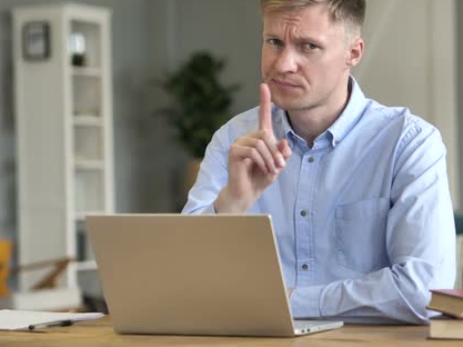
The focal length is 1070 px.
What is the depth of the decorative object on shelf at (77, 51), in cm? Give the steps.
Endpoints: (77, 32), (78, 67)
Physical size ~ 24.3 cm
Apparent size = sqrt((78 - 77)**2 + (67 - 32)**2) = 35 px
Distance = focal length * physical size / apparent size = 1070 * 24.3 / 35 = 742.9 cm
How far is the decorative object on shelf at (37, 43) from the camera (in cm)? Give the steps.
Endpoints: (35, 21), (35, 61)
Physical size ~ 27.4 cm
Apparent size = 61 - 21 = 40 px
Distance = focal length * physical size / apparent size = 1070 * 27.4 / 40 = 733.0 cm
